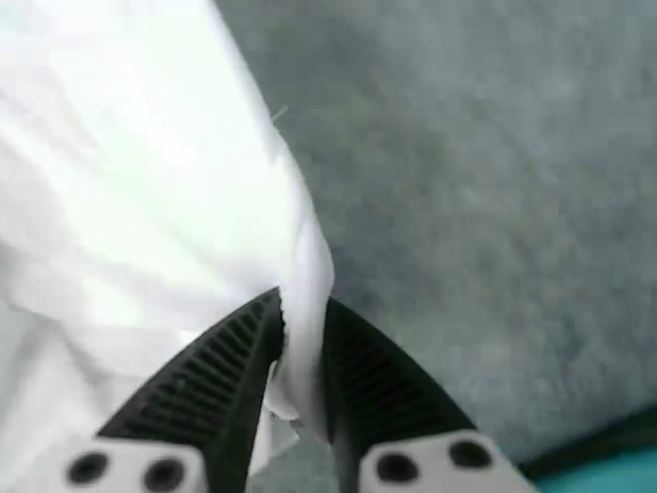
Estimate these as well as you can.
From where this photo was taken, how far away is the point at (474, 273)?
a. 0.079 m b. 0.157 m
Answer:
b
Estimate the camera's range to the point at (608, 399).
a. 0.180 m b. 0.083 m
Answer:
a
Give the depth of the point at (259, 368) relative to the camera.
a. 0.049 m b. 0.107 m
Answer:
b
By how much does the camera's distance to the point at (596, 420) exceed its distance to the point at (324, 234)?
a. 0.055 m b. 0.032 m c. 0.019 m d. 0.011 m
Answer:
b
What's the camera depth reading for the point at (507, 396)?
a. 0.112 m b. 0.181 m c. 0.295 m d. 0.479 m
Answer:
b
